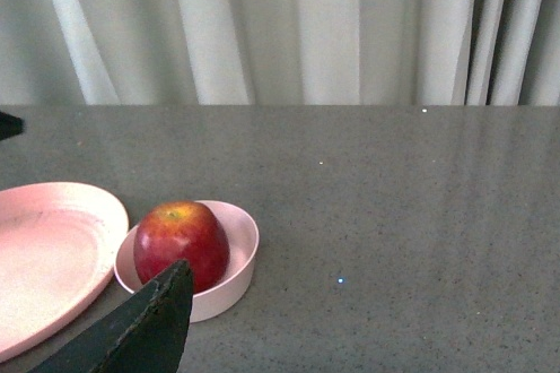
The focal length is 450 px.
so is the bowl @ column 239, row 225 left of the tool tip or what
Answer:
Yes
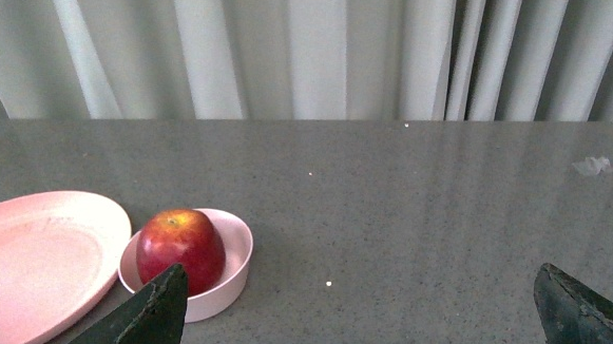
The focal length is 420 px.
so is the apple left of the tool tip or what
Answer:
Yes
